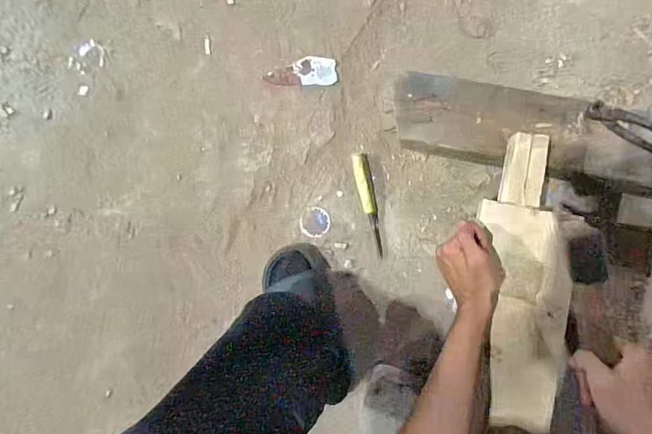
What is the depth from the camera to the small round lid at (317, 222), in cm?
74.5
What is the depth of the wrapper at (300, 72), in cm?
76.7
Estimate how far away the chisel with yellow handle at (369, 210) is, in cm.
72.2
